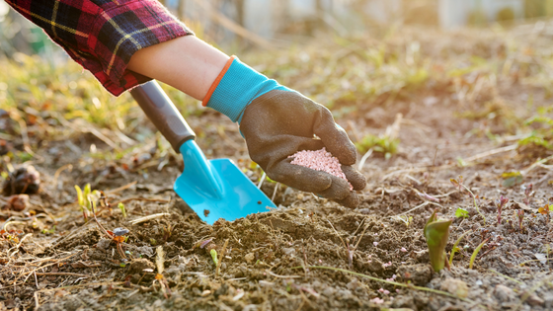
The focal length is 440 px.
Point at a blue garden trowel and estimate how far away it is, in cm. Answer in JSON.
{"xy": [199, 172], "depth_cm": 60.6}
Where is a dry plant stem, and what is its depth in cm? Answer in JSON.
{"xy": [388, 281], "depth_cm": 40.6}
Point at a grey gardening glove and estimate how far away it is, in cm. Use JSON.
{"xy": [297, 133], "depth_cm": 50.7}
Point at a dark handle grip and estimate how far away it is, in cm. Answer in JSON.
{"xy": [163, 114], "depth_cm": 61.7}
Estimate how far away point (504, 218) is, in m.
0.481
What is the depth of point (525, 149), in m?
0.649
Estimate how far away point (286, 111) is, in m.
0.486
